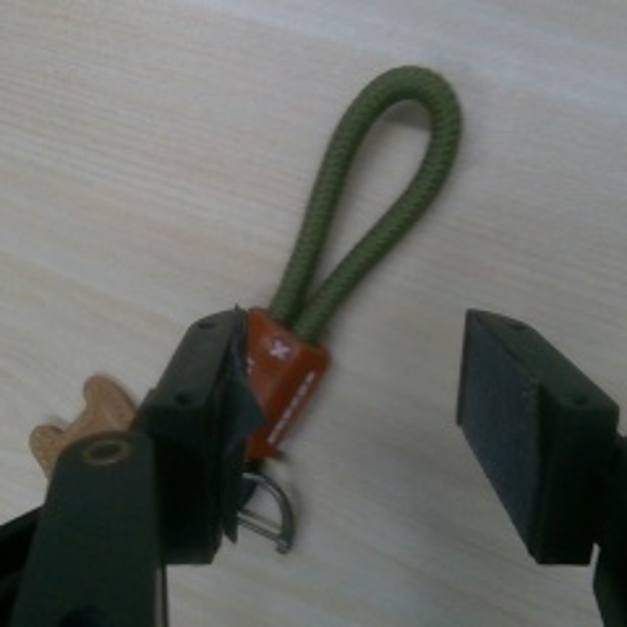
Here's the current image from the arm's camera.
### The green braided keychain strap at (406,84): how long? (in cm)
6.7 centimeters

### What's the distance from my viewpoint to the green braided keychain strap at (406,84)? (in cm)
12.1 centimeters

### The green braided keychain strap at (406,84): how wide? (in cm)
2.4 centimeters

